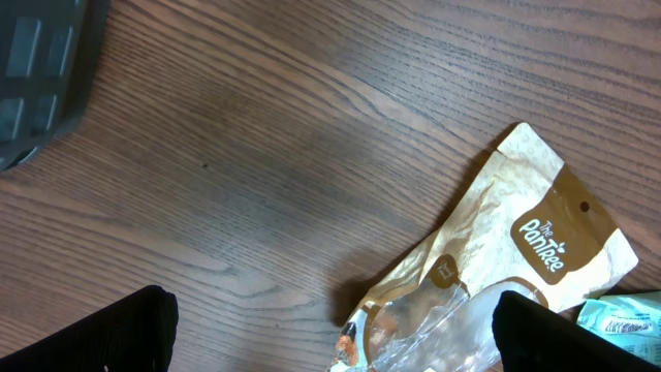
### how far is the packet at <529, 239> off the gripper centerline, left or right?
13.6 cm right

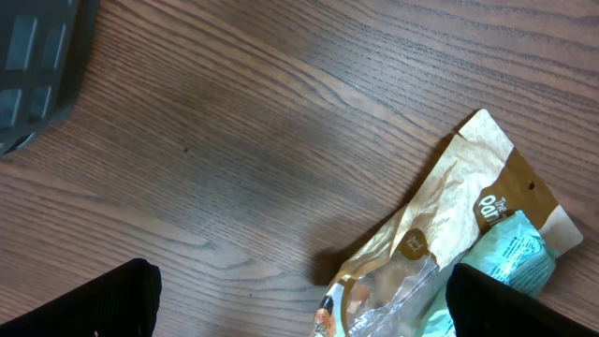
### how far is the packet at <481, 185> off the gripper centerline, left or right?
13.3 cm right

